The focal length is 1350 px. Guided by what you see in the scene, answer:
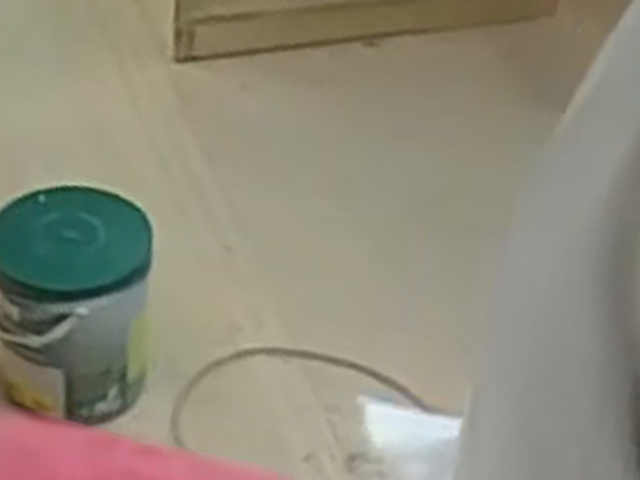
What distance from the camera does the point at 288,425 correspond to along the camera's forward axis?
1.419m

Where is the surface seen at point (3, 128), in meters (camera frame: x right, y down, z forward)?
(-0.455, -0.163, 1.925)

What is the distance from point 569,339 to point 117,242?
1.146 meters

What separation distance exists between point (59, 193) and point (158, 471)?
3.425 feet

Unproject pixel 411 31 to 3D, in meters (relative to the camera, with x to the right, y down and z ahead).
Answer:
(0.130, -0.308, 2.083)

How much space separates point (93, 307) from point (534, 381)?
114.8cm

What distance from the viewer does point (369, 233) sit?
168.2cm

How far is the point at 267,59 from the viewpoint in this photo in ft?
6.648

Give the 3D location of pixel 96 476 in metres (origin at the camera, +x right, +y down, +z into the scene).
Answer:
(-0.065, 0.069, 0.388)

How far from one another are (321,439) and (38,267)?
34.4cm

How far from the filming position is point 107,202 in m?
1.408

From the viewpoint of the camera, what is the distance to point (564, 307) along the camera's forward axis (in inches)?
9.21

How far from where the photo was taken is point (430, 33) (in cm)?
209.7

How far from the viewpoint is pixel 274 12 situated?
201.9 cm

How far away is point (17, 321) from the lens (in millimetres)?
1371

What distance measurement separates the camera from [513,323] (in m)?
0.244
